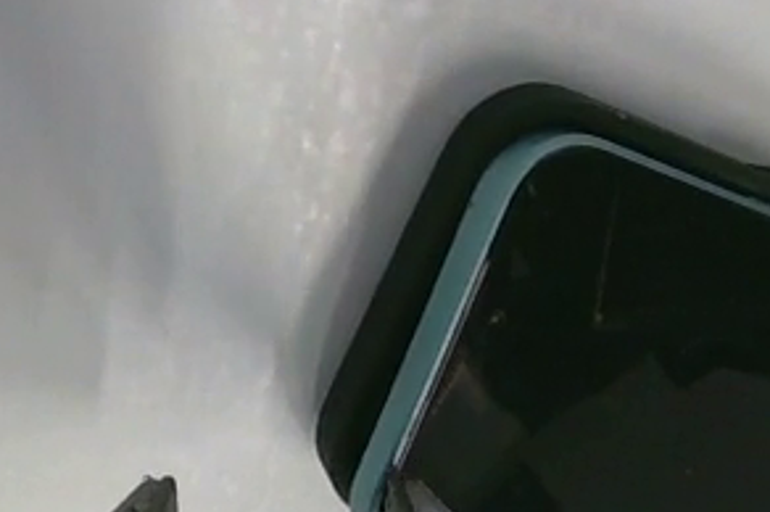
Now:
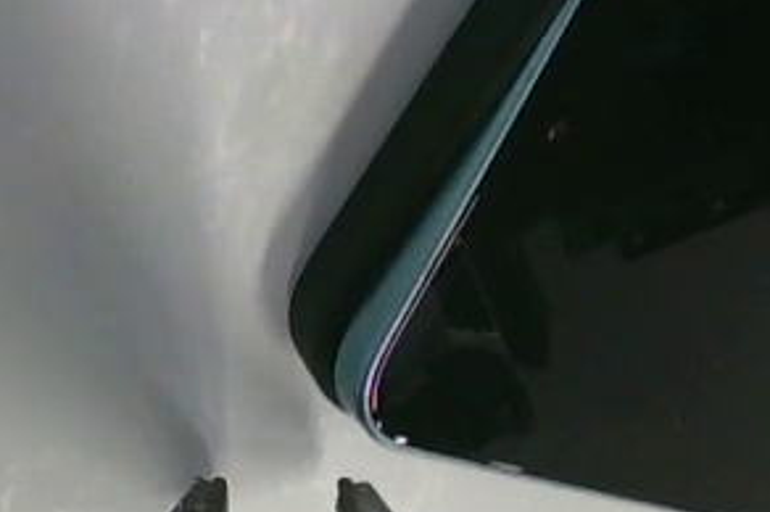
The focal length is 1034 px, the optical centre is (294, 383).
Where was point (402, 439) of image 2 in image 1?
moved
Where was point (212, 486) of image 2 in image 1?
on the gripper
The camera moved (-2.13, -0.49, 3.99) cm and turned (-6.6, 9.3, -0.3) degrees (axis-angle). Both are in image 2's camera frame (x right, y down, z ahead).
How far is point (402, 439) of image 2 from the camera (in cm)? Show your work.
Same point in image 1: it moved, so can't triangulate
Estimated depth ≈ 13.7 cm
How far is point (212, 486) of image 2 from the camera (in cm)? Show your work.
Same point in image 1: it moves with the camera, so can't triangulate
Estimated depth ≈ 14.2 cm
